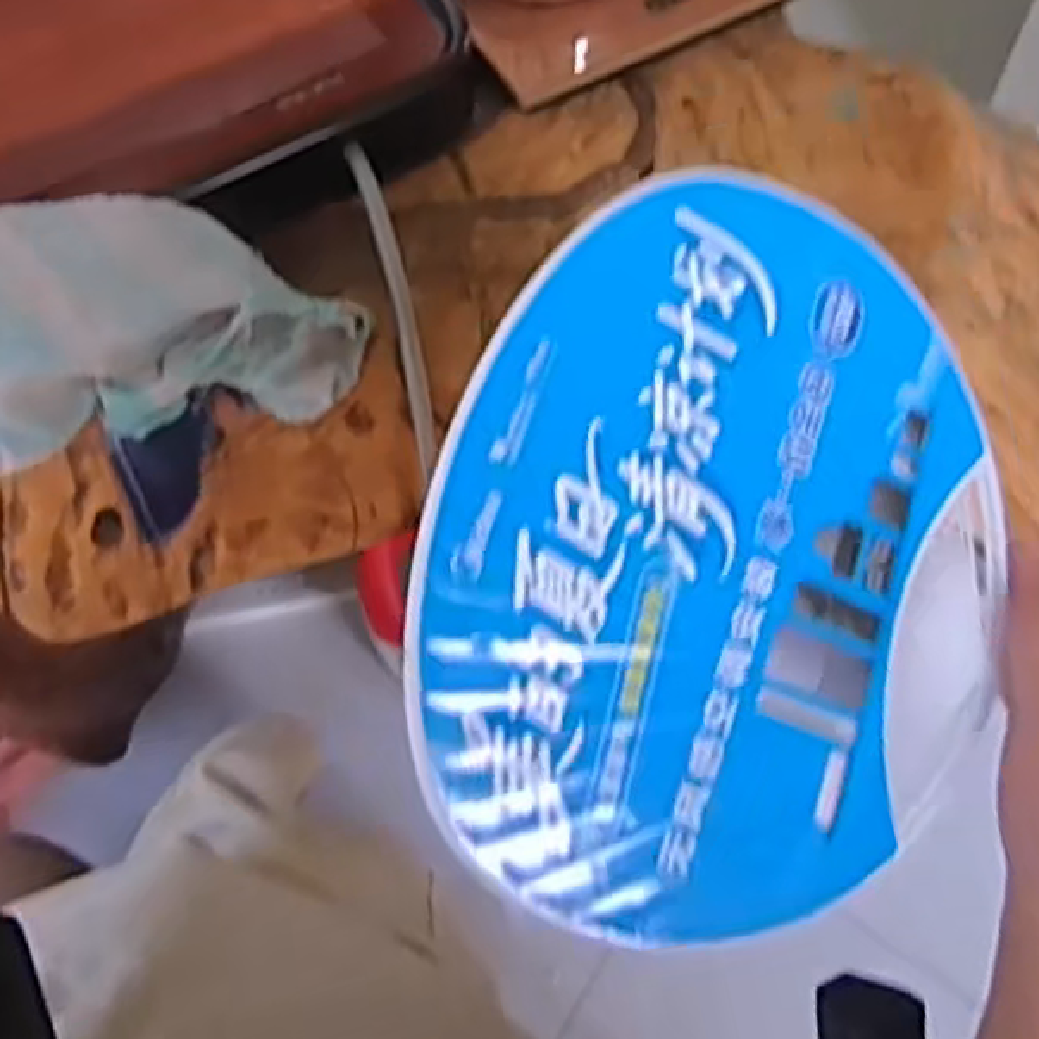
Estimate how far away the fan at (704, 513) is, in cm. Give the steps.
Edge pixels: (704, 172), (704, 945)
Real size ≈ 23.7 cm
Size in the image = 945 − 172 = 773 px
Focal length ≈ 1160 px
Distance from the camera = focal length × real size / size in the image = 1160 × 23.7 / 773 = 35.6 cm
